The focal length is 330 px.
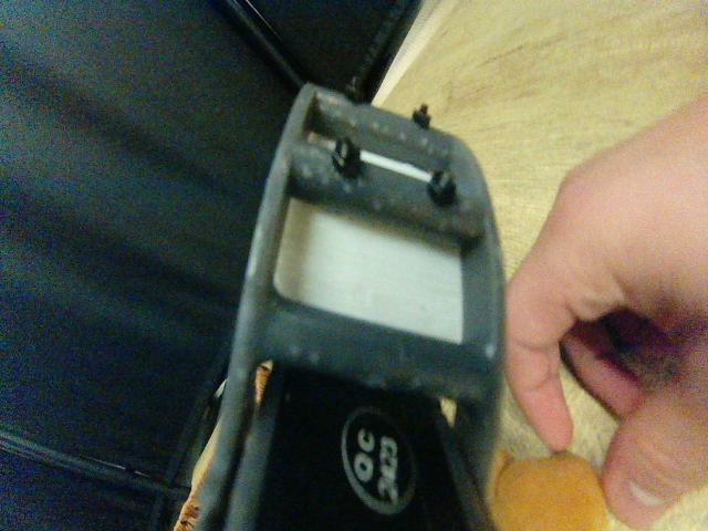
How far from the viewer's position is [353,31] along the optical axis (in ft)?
2.052
